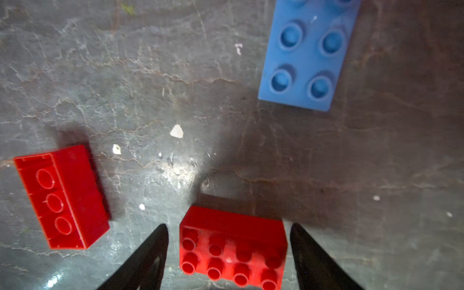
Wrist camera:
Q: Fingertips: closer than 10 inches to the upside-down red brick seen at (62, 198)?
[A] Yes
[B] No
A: [A]
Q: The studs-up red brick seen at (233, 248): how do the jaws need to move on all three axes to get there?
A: right 0.1 inches; down 0.2 inches; back 0.2 inches
